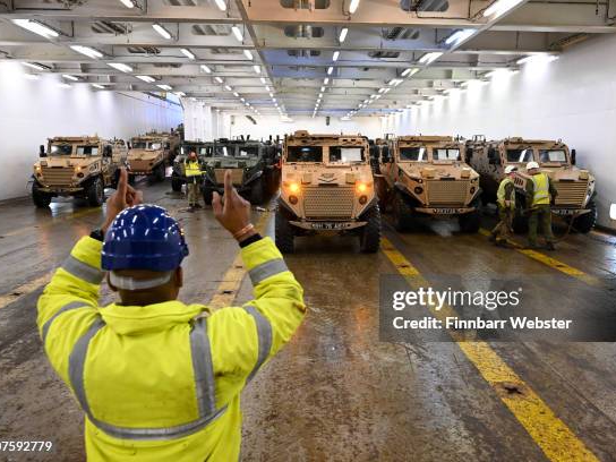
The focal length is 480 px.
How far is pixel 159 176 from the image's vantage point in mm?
21267

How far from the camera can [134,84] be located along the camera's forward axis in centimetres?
2140

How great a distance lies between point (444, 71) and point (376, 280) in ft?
46.7

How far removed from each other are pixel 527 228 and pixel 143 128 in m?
23.5

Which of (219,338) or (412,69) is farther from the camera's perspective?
(412,69)

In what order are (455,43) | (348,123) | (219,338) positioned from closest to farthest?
(219,338) < (455,43) < (348,123)

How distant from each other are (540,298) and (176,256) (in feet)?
18.0

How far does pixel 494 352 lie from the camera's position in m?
4.25

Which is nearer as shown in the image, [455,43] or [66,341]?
[66,341]

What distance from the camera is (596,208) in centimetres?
1096

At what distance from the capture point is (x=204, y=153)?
1734 cm

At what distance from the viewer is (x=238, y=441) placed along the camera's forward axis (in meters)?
1.55

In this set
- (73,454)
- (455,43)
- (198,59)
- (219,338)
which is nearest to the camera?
(219,338)

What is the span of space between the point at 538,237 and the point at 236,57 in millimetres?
9846

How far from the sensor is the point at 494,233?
909 centimetres

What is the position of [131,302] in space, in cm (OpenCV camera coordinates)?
(-48, 20, 134)

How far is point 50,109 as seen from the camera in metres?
18.2

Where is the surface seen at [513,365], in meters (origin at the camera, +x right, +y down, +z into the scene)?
(1.71, 1.11, 4.00)

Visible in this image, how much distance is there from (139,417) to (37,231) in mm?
10277

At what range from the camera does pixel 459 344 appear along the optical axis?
4435mm

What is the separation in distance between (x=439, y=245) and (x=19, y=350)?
691cm

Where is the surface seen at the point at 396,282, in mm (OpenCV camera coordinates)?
(1195, 692, 6490)

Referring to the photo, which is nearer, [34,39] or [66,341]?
[66,341]
